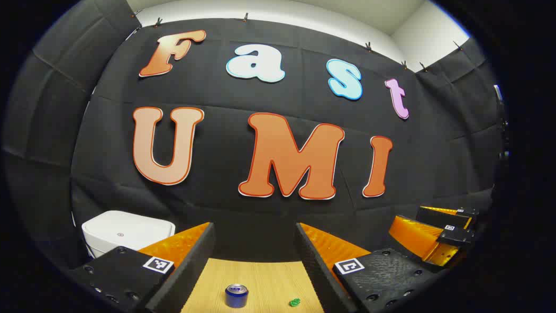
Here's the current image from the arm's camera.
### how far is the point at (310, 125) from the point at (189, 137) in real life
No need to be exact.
Approximately 47 cm.

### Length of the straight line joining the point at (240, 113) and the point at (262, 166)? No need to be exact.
Approximately 24 cm.

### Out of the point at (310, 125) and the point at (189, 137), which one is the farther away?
The point at (310, 125).

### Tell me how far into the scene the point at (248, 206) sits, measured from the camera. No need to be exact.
Approximately 60 cm.

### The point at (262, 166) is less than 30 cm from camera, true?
No.

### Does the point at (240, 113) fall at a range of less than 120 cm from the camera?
Yes.

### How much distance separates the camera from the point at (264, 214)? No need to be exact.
Approximately 62 cm.

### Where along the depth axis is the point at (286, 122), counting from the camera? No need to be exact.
Approximately 63 cm.

